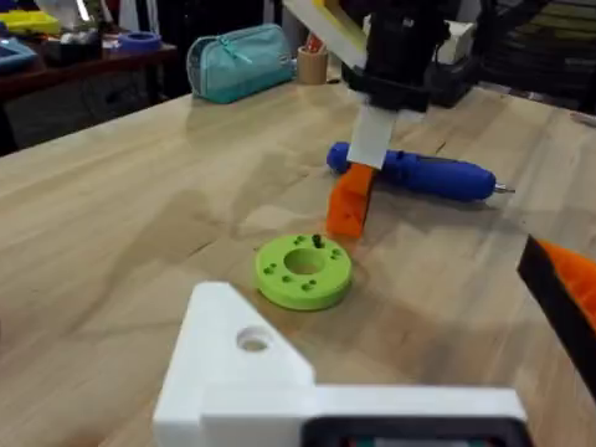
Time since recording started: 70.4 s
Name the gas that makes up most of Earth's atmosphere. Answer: Nitrogen
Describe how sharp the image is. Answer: The image is somewhat soft and grainy, with the background looking blurry.
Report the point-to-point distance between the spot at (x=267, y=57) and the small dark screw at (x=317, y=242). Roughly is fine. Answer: about 499mm
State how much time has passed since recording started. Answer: 70.4 s
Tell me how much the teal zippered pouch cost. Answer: Can't tell from the photo.
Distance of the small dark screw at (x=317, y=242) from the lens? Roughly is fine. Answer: about 421mm
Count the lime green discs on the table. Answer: There is one lime green disc on the table.
